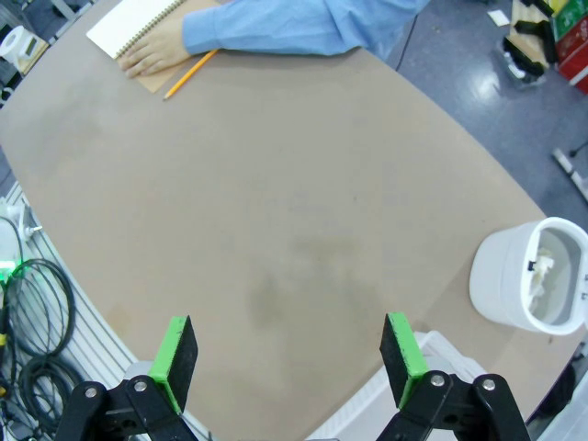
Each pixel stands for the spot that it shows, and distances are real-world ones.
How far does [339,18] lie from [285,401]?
0.55 m

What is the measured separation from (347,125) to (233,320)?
0.32 meters

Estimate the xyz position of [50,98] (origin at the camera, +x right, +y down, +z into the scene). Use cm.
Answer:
(-49.7, -26.5, 51.5)

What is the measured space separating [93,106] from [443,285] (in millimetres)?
651

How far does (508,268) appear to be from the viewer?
326mm

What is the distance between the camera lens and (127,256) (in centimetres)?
46.0

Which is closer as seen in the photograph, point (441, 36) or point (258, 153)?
point (258, 153)

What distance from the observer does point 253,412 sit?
42.0cm

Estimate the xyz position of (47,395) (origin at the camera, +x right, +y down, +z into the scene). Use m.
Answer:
(-0.585, 0.394, 0.561)

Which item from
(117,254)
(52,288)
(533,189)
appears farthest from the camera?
(533,189)

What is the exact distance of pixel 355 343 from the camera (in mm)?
427

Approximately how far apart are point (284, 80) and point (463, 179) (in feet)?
1.02

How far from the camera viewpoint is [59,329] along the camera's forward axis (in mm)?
591

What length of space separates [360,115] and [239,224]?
0.24 m

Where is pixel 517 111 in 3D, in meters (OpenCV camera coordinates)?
(1.141, -0.599, 1.369)

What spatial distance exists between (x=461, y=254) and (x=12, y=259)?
94.3cm

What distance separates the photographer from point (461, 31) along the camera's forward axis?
145.1 cm

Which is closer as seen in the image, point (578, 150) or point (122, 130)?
point (122, 130)

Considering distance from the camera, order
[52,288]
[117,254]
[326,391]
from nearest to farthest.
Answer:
[326,391] → [117,254] → [52,288]

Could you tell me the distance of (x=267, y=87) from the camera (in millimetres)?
484

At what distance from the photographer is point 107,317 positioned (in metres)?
0.45

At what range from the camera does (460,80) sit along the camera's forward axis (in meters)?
1.41

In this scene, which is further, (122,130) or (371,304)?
(122,130)
